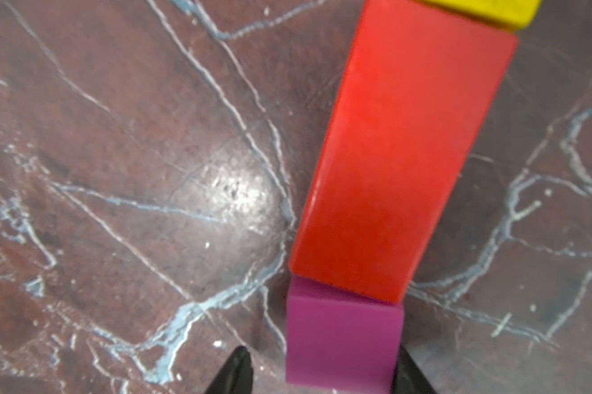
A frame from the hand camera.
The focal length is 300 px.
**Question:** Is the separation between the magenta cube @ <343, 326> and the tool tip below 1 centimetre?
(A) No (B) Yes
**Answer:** (A) No

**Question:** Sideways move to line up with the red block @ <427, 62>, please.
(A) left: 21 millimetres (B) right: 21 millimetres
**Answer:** (B) right: 21 millimetres

